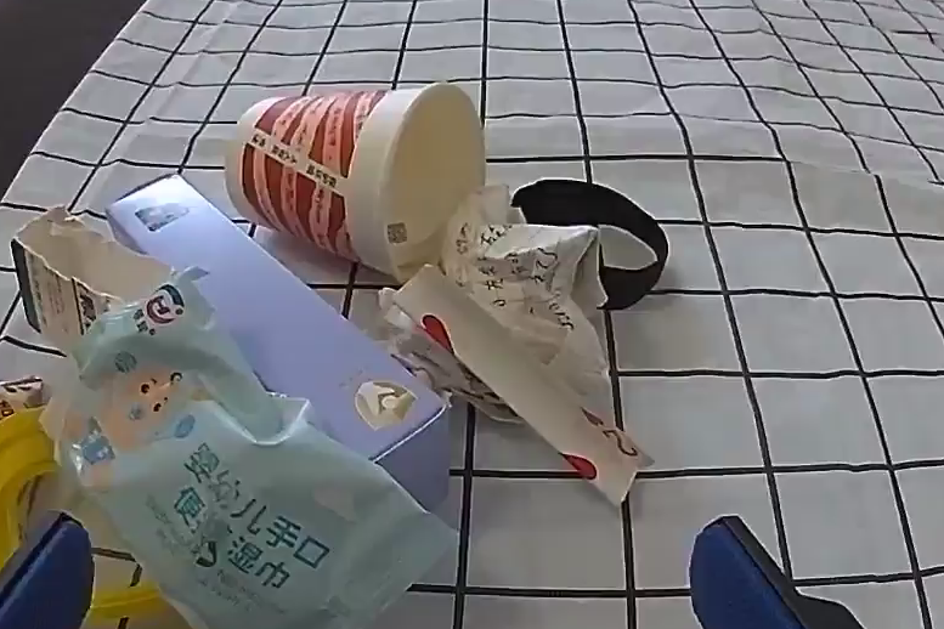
By my estimate, the light-blue wet-wipe pack seen at (260, 526) is 16 centimeters from the camera.
By my estimate, the lilac box seen at (294, 339) is 20 centimeters from the camera.
By my estimate, the red-and-white paper cup seen at (362, 175) is 23 centimeters from the camera.
The estimated width of the red-and-white paper cup seen at (362, 175) is 6 centimeters.
distance from the lilac box seen at (294, 339) to the light-blue wet-wipe pack seen at (260, 526) is roughly 6 centimeters
From one end to the other, the red-and-white paper cup seen at (362, 175) is roughly 9 centimeters.
